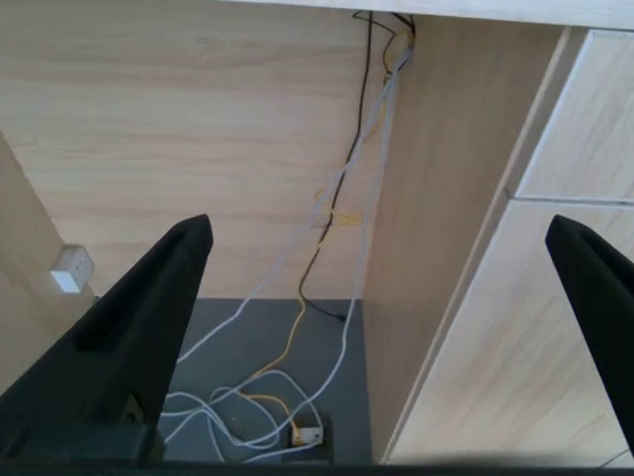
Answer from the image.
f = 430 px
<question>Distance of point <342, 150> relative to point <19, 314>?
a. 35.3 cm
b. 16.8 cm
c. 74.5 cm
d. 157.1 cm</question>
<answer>c</answer>
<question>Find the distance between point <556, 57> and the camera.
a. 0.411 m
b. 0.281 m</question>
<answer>b</answer>
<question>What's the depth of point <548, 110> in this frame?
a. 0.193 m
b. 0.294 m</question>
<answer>b</answer>
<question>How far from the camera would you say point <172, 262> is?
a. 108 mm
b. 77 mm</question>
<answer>a</answer>
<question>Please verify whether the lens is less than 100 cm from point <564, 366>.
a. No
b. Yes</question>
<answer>b</answer>
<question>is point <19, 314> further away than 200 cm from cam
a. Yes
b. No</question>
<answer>b</answer>
